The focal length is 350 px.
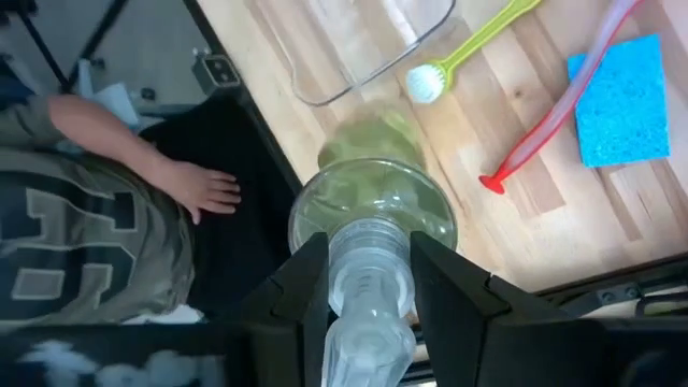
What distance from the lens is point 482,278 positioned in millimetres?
73

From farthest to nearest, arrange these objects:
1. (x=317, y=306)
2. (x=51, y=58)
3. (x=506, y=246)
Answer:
(x=51, y=58) > (x=506, y=246) > (x=317, y=306)

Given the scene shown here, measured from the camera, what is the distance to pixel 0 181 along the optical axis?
530 millimetres

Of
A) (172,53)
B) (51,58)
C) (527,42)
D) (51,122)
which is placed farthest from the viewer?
(51,58)

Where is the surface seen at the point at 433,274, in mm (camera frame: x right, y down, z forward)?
(21, 19, 81)

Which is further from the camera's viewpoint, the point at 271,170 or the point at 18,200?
the point at 271,170

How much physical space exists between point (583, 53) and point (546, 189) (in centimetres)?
13.2

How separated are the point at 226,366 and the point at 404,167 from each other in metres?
0.10

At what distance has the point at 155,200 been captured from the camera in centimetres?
75.0

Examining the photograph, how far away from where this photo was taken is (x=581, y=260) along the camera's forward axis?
363 mm

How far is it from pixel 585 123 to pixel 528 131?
0.05 metres

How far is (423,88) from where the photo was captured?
1.151 feet

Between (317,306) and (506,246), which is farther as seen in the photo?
(506,246)

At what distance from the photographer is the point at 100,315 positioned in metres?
0.72

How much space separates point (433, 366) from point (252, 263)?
2.478 feet

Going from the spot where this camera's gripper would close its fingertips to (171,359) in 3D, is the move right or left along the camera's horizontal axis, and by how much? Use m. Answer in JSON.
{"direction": "left", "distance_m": 0.028}

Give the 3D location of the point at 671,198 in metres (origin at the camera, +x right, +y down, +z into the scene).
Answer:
(0.299, 0.005, 0.315)

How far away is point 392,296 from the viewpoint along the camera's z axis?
0.09 meters

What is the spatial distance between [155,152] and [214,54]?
0.32m

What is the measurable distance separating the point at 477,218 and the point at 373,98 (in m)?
0.18

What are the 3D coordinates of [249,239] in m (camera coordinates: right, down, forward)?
(-0.213, 0.104, 0.790)

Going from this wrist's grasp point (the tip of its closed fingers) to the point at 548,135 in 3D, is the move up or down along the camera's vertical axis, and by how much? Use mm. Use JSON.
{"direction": "up", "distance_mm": 71}

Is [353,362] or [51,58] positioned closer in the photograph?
[353,362]

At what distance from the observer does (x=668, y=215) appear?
0.32 m

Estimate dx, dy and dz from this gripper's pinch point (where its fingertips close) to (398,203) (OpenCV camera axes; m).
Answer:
(0.009, -0.015, 0.016)

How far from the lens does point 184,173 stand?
705mm

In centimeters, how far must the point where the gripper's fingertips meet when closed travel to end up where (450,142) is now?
30.9
